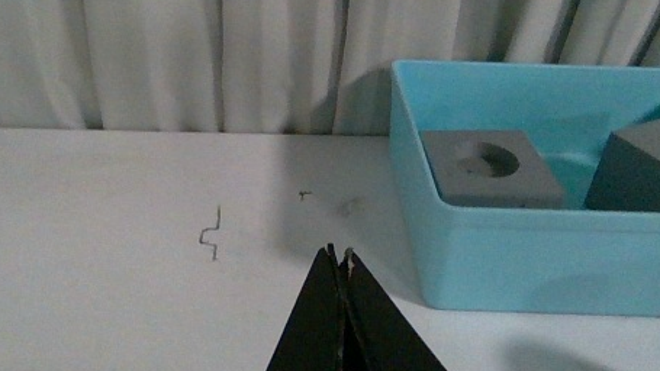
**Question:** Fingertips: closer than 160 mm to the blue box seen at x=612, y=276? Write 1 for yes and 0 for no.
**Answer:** 0

